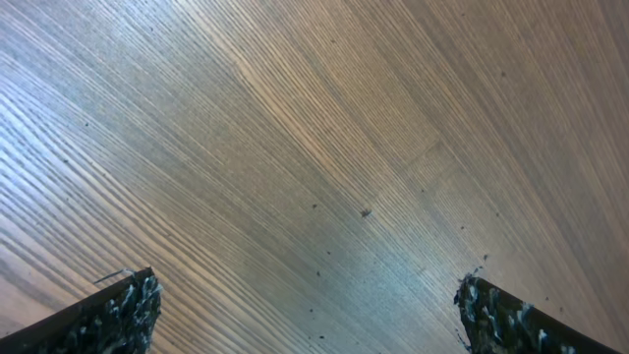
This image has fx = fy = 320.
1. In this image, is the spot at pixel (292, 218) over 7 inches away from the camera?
Yes.
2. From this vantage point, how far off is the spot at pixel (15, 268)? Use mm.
248 millimeters.
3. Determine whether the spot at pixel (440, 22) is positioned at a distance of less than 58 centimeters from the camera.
Yes.
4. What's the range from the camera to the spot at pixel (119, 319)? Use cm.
7.7 centimeters.
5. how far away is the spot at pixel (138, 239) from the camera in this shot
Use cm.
26.1 centimeters.
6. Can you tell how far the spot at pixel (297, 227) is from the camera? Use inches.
11.3 inches.
